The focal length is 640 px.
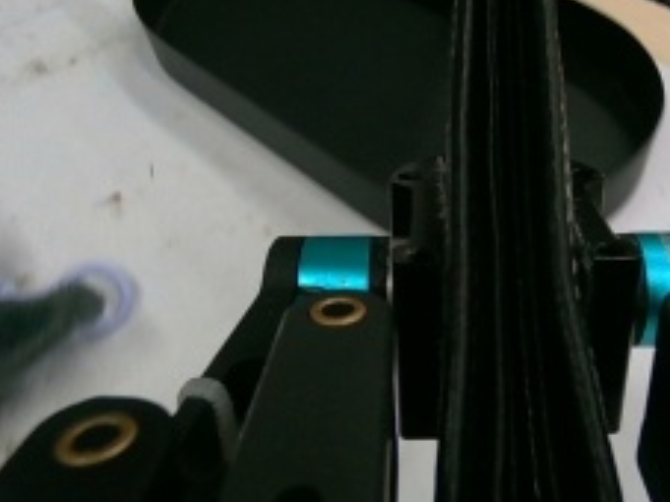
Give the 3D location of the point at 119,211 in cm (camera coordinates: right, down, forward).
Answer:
(-9.3, -1.8, 30.1)

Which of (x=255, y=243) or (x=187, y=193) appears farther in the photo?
(x=187, y=193)

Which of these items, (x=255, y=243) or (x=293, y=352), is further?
(x=255, y=243)

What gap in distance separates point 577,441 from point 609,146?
9.46 inches

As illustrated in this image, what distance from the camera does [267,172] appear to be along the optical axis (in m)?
0.303

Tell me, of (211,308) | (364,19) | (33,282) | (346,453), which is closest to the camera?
(346,453)

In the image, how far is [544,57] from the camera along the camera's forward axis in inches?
3.56

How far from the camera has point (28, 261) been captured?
291 millimetres

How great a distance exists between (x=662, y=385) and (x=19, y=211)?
0.300 m

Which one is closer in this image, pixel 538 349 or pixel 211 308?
pixel 538 349

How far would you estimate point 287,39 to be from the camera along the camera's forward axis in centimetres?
36.1

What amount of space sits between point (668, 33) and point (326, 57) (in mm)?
199

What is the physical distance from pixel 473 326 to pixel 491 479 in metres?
0.019

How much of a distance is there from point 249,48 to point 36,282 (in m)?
0.163

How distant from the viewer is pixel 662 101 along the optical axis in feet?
0.821

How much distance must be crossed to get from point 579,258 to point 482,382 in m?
0.022

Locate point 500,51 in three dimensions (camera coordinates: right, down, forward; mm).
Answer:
(26, -31, 97)

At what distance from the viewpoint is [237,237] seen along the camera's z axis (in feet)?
0.924

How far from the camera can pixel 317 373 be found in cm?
6.6

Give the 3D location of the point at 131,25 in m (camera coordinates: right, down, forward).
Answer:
(-0.115, -0.131, 0.393)

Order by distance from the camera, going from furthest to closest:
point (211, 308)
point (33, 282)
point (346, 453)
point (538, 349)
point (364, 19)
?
point (364, 19), point (33, 282), point (211, 308), point (538, 349), point (346, 453)

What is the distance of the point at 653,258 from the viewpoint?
0.282ft

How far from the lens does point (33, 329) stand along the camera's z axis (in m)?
0.227
